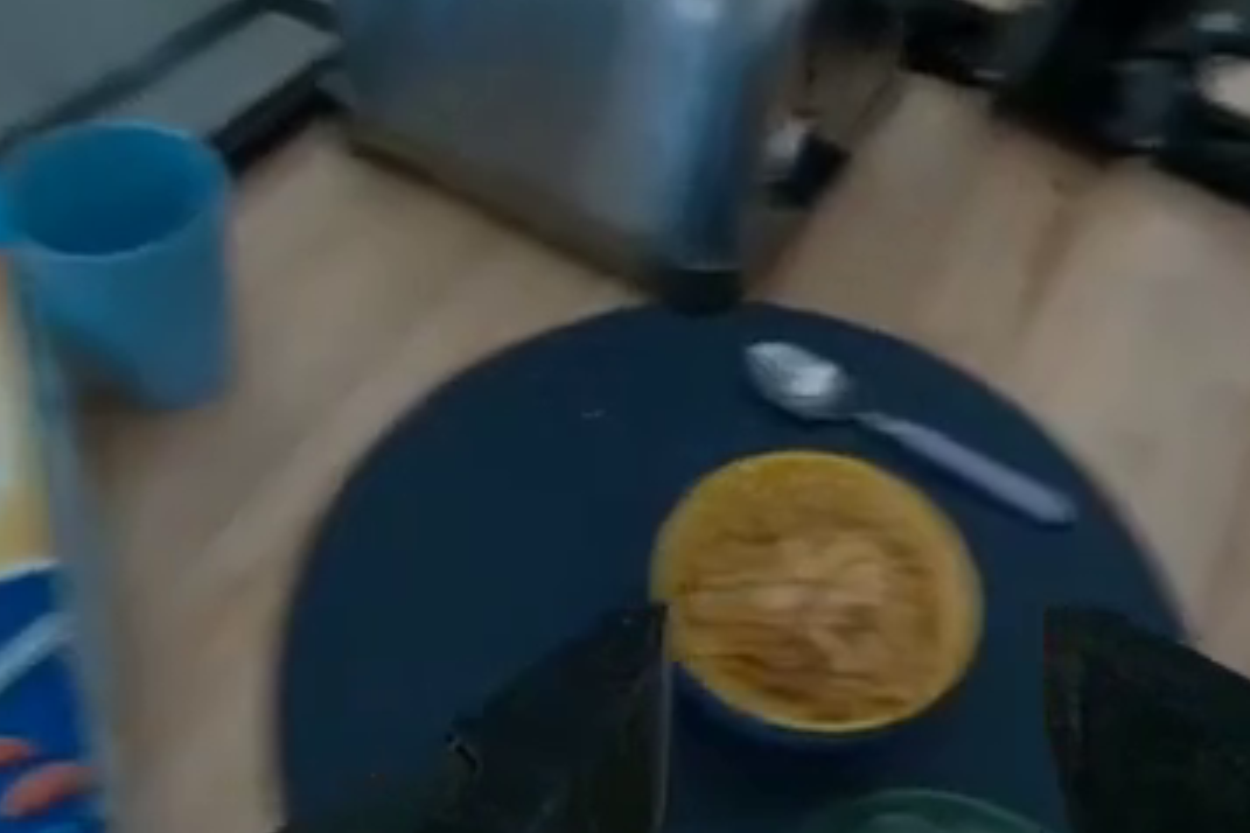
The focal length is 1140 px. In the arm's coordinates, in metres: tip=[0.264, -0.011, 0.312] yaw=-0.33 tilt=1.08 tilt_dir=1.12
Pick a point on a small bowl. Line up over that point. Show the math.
Small bowl: at (758, 481)
Spot straight below the gripper: below the picture
Error right in the picture: about 0.039 m
Error up in the picture: about 0.239 m
Picture right, in the arm's axes = (cos(yaw), sin(yaw)) = (cos(-0.33), sin(-0.33)) = (0.946, -0.324)
Picture up, in the arm's axes = (-sin(yaw), cos(yaw)) = (0.324, 0.946)
Move = error right * picture right + error up * picture up = 0.039 * (0.946, -0.324) + 0.239 * (0.324, 0.946) = (0.114, 0.213) m
Goal = tip + move = (0.264, -0.011) + (0.114, 0.213) = (0.378, 0.202) m
Length of the move = sqrt(0.114^2 + 0.213^2) = 0.242 m
Already lined up (within 0.02 m)? 0.242 >= 0.02, so no
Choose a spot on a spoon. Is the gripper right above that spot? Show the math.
Spoon: at (807, 383)
Spot straight below the gripper: below the picture
Error right in the picture: about 0.068 m
Error up in the picture: about 0.332 m
Picture right, in the arm's axes = (cos(yaw), sin(yaw)) = (cos(-0.33), sin(-0.33)) = (0.946, -0.324)
Picture up, in the arm's axes = (-sin(yaw), cos(yaw)) = (0.324, 0.946)
Move = error right * picture right + error up * picture up = 0.068 * (0.946, -0.324) + 0.332 * (0.324, 0.946) = (0.172, 0.292) m
Goal = tip + move = (0.264, -0.011) + (0.172, 0.292) = (0.436, 0.281) m
Length of the move = sqrt(0.172^2 + 0.292^2) = 0.339 m
Lined up (within 0.02 m)? 0.339 >= 0.02, so no
